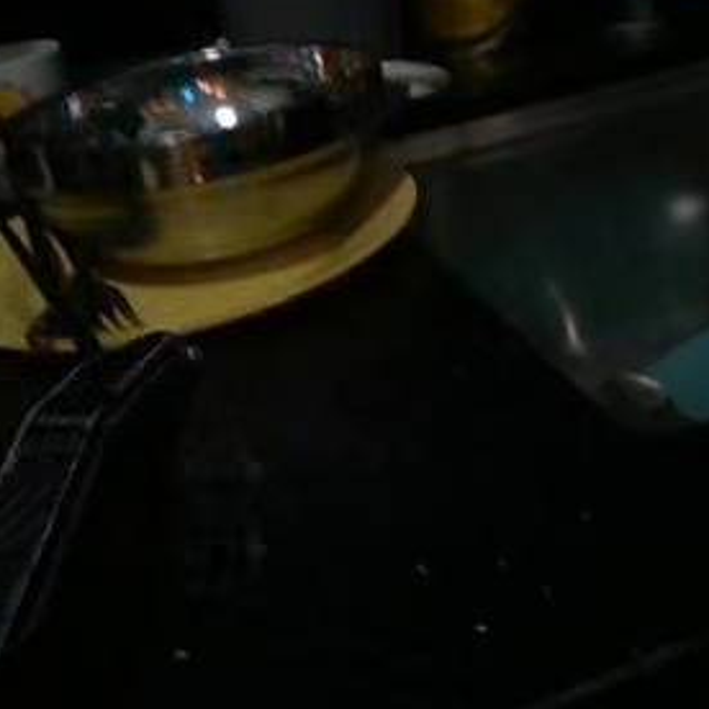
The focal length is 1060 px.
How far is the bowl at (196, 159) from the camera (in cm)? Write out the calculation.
Actual size ≈ 14.4 cm
Opposite edges: (40, 203), (377, 109)
Size in the image = √((377 - 40)² + (203 - 109)²) = 350 px
Distance = focal length × actual size / size in the image = 1060 × 14.4 / 350 = 43.6 cm
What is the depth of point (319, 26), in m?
0.62
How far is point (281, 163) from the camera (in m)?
0.42
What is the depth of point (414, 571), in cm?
25.8
